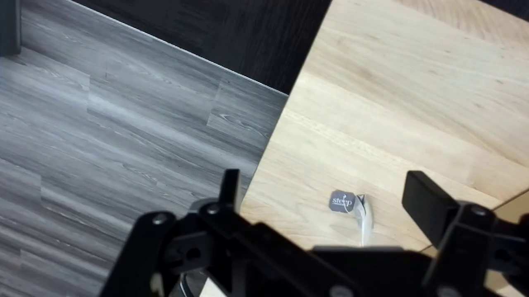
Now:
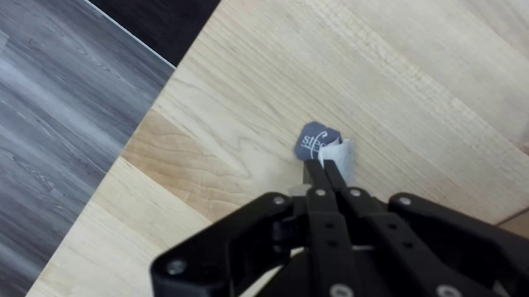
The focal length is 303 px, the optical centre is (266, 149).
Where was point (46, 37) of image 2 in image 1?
[116, 68]
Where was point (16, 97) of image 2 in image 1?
[110, 120]
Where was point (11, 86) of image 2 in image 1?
[104, 113]
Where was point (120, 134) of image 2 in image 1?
[194, 131]
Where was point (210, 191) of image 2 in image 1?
[286, 231]
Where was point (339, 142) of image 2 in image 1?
[354, 198]
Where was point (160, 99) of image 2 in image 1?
[248, 192]
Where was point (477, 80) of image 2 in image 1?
[431, 154]
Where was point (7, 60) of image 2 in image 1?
[95, 94]
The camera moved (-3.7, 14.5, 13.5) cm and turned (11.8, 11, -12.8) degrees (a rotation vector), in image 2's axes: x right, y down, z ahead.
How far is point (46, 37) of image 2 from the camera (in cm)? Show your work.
In image 1: (116, 68)
Lens distortion: small
With the camera's turn undone = (116, 68) rotated by (-11.8, -11, 12.8) degrees = (62, 87)
Parallax in y = 87 - 37 = 50 px
Pixels from centre = 87 - 149 = -62 px
Depth = (focal length * move down - pixels from centre * move ahead) / parallax = (303 * 14.5 - (-62) * 13.5) / 50 = (4393.5 - (-837)) / 50 = 5230.5 / 50 = 104.6 cm
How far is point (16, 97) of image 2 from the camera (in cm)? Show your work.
In image 1: (110, 120)
Lens distortion: small
With the camera's turn undone = (110, 120) rotated by (-11.8, -11, 12.8) degrees = (35, 138)
Parallax in y = 138 - 97 = 41 px
Pixels from centre = 138 - 149 = -11 px
Depth = (focal length * move down - pixels from centre * move ahead) / parallax = (303 * 14.5 - (-11) * 13.5) / 41 = (4393.5 - (-148.5)) / 41 = 4542 / 41 = 110.8 cm
